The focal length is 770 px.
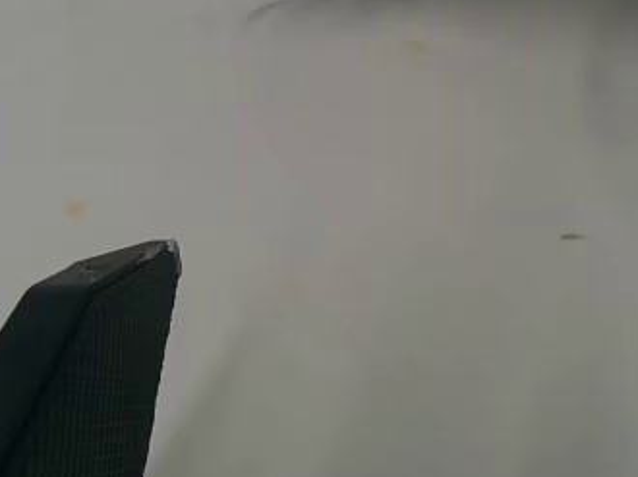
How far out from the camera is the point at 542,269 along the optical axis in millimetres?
204

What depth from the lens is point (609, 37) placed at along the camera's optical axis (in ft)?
0.91

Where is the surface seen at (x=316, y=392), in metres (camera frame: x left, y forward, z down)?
(0.000, 0.180, 0.036)

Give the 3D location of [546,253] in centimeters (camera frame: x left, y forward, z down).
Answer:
(-6.3, 20.8, 0.4)

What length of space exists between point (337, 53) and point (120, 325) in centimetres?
21.4

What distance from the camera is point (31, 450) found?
6.5 cm

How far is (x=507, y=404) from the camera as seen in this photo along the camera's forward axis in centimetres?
17.2

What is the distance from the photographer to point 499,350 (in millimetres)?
183

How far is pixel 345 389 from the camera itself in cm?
18.0

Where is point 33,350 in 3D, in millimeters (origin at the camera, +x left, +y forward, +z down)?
(25, 70, 10)

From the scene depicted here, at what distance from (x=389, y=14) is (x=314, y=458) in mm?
191

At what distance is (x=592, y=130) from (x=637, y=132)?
0.047 feet

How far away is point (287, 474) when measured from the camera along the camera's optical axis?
0.17 m

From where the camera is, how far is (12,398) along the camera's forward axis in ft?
0.21

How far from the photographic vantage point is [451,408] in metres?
0.17
